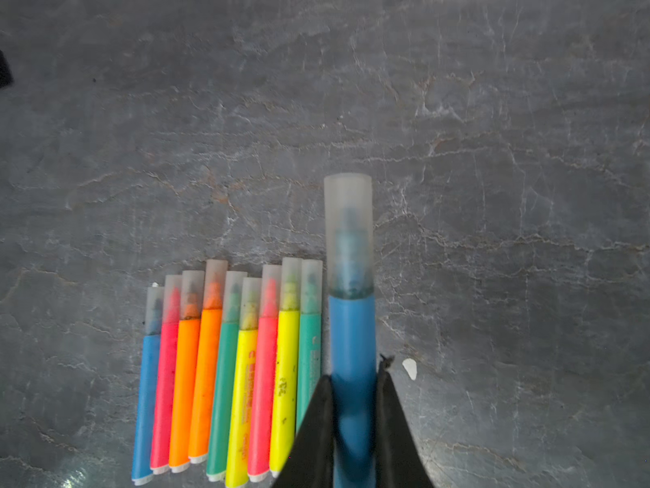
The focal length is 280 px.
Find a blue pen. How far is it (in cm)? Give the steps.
Pixel: (347, 187)
Edges: (331, 331), (374, 330)
Apparent size = √((374 - 331)² + (331 - 330)²) = 43 px
Real size ≈ 1.3 cm
Depth = focal length × real size / apparent size = 280 × 1.3 / 43 = 8.5 cm
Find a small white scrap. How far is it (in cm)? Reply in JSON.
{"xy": [409, 363], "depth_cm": 18.0}
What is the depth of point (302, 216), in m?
0.216
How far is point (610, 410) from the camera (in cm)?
15.2
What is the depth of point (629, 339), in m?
0.155
